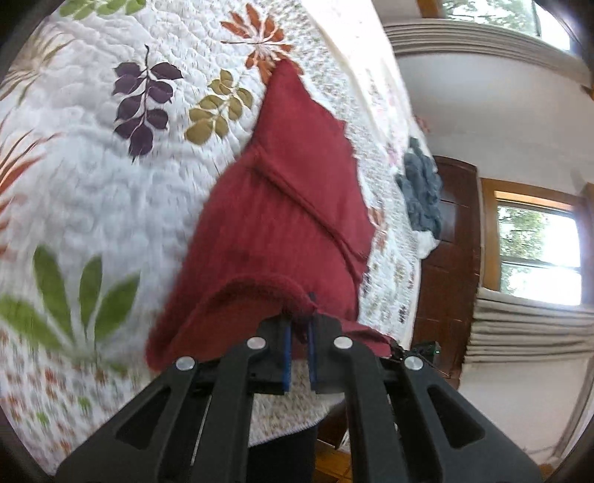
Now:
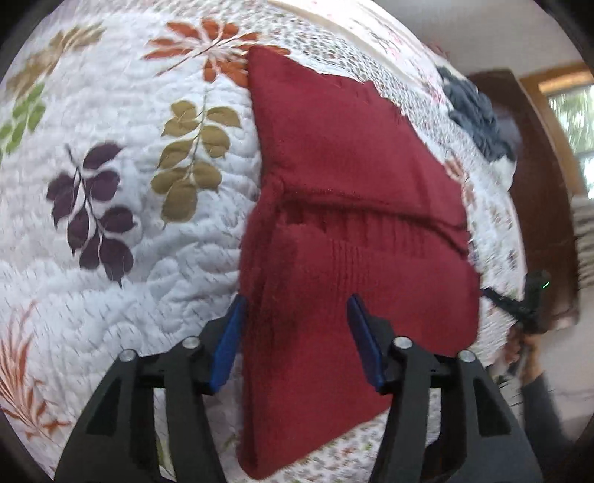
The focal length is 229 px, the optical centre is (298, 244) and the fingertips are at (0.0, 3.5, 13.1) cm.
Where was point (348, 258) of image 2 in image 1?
[274, 223]
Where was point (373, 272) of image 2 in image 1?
[284, 244]
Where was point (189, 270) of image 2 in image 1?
[186, 174]
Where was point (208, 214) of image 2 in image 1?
[212, 149]
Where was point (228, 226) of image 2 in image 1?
[217, 162]
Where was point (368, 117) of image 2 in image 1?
[328, 145]
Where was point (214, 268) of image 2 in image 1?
[199, 182]
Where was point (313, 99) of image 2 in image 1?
[300, 114]
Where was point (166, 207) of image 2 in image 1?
[190, 130]
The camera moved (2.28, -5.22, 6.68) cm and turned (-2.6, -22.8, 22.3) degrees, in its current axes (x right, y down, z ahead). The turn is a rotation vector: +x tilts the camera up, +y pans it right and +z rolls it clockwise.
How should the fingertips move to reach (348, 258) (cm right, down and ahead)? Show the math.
Match in image 1: (274, 223)
Lens distortion: small
Corrected for the turn = (274, 223) rotated by (2.6, 22.8, -22.3) degrees = (356, 205)
Shift in y = 205 - 258 = -53 px
Pixels from centre = 205 - 244 = -39 px
Depth = (focal length * move down - pixels from centre * move ahead) / shift = (229 * (-5.22) - (-39) * 6.68) / (-53) = (-1195.38 - (-260.52)) / (-53) = -934.86 / (-53) = 17.6 cm
Right of the camera = (x - centre x) * depth / focal length = (348 - 298) * 17.6 / 229 = 3.8 cm
Down from the camera = (y - centre y) * depth / focal length = (258 - 244) * 17.6 / 229 = 1.1 cm
From the fingertips = (right, down, depth) - fingertips = (3.8, 1.1, 17.6) - (0.0, 3.5, 13.1) = (3.8, -2.4, 4.5) cm
If I closed now, would that point be between the fingertips? no
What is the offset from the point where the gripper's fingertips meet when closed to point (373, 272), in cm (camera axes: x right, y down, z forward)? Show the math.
Match in image 1: (284, 244)
Lens distortion: small
Corrected for the turn = (284, 244) rotated by (2.6, 22.8, -22.3) degrees = (375, 221)
Shift in y = 221 - 272 = -51 px
Pixels from centre = 221 - 244 = -23 px
Depth = (focal length * move down - pixels from centre * move ahead) / shift = (229 * (-5.22) - (-23) * 6.68) / (-51) = (-1195.38 - (-153.64)) / (-51) = -1041.74 / (-51) = 20.4 cm
Right of the camera ≈ 6.9 cm
Down from the camera ≈ 2.6 cm
From the fingertips = (right, down, depth) - fingertips = (6.9, 2.6, 20.4) - (0.0, 3.5, 13.1) = (6.9, -0.9, 7.3) cm
If I closed now, would that point be between the fingertips? no
